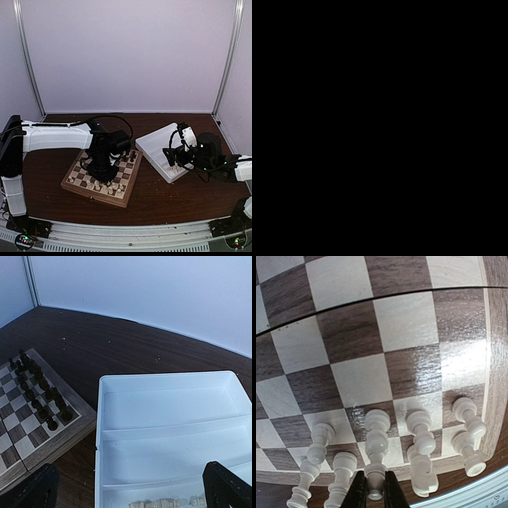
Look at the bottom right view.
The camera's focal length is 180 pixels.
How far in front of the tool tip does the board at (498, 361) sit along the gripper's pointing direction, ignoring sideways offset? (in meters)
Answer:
0.028 m
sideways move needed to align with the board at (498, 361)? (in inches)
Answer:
3.1 in to the right
